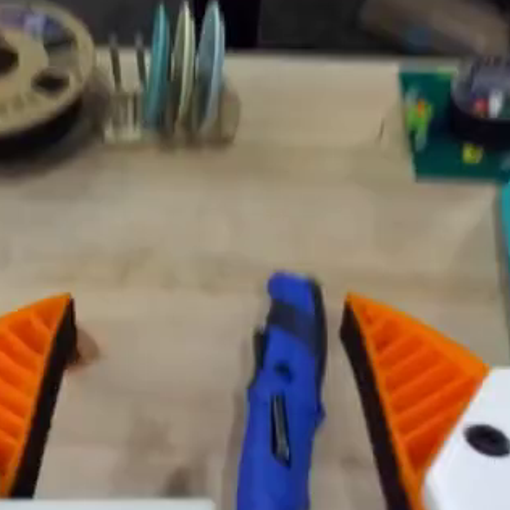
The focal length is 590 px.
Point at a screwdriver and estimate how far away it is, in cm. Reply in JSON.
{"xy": [284, 392], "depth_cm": 40.8}
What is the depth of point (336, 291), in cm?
50.0
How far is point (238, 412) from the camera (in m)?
0.444
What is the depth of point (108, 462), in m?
0.425
